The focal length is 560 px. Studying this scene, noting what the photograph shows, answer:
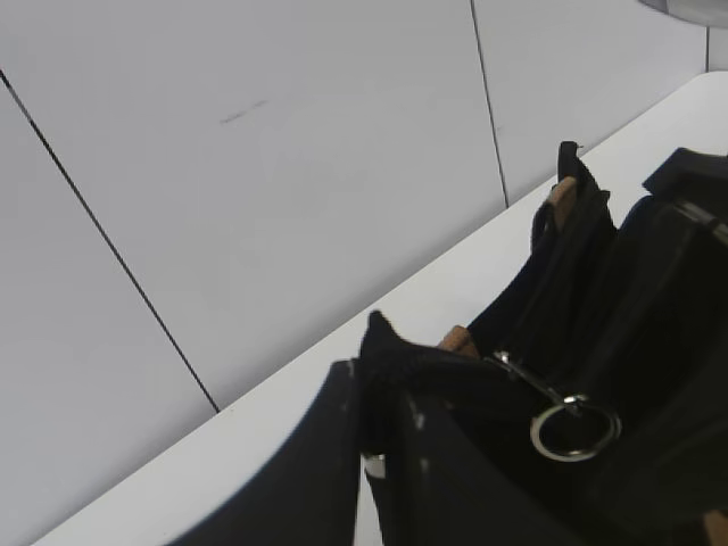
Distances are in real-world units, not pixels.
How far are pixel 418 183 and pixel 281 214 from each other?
13.6cm

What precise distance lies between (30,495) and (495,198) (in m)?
0.458

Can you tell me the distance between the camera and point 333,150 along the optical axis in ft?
1.423

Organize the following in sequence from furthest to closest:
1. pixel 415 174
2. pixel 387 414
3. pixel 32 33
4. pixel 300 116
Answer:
pixel 415 174 > pixel 300 116 > pixel 32 33 > pixel 387 414

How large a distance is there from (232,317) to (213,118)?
14.9 cm

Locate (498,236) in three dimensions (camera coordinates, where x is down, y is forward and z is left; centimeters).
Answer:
(-1.8, 54.0, -13.0)

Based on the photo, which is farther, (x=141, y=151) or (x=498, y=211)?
(x=498, y=211)

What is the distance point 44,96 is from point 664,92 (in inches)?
25.79

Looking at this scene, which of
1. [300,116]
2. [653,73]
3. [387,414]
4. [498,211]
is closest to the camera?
[387,414]

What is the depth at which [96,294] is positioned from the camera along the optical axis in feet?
1.192

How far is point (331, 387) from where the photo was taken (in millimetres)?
104

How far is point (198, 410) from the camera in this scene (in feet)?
1.429

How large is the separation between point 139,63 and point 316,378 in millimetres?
263

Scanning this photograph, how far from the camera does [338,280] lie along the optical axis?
1.574ft

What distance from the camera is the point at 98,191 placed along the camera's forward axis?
345mm

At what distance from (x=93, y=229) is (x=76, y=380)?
0.105m

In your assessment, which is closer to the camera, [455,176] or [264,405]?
[264,405]

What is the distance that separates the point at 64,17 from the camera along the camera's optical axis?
307 millimetres

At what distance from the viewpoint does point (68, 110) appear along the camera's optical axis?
322 mm

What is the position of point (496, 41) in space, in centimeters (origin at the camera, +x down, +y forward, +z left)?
(-18.6, 49.3, -11.6)

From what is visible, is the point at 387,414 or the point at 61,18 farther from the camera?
the point at 61,18

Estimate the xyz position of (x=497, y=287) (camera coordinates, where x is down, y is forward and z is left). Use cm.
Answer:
(2.8, 47.7, -11.4)

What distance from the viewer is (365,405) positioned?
0.100m
